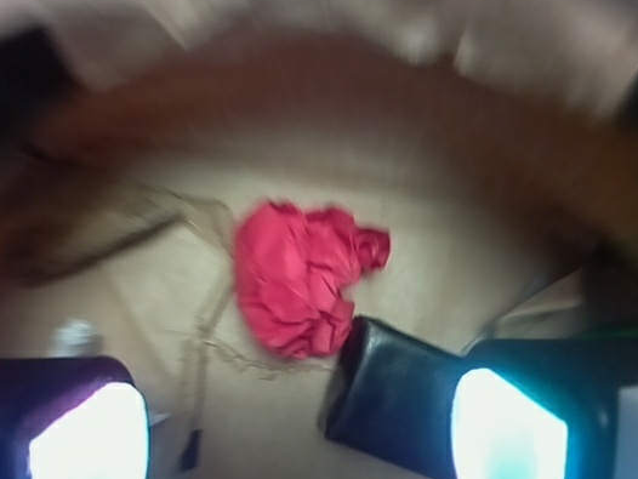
Query: Which one is deeper in the image, pixel 545,317 or pixel 204,456? Tell me briefly.
Result: Pixel 545,317 sits farther back.
Query: Which one is deeper in the image, pixel 574,315 or the bright red crumpled paper wad at 302,272? Tell me briefly.
Result: Pixel 574,315 sits farther back.
Query: Which one is deeper in the image, pixel 358,451 or pixel 10,98? Tell me briefly.
Result: Pixel 358,451 sits farther back.
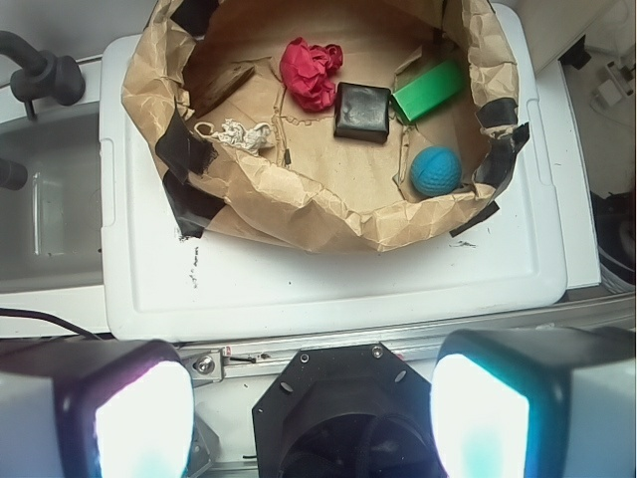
Query: Which one is deeper in the image, the red paper at 311,71 or pixel 396,234? Tell me briefly.
Result: The red paper at 311,71 sits farther back.
Query: Which one is deeper in the image, pixel 269,170 or pixel 588,306? Tell me briefly.
Result: Pixel 588,306 sits farther back.
Query: Which one is deeper in the image, pixel 219,322 or pixel 158,92? Tell me briefly.
Result: Pixel 219,322 sits farther back.
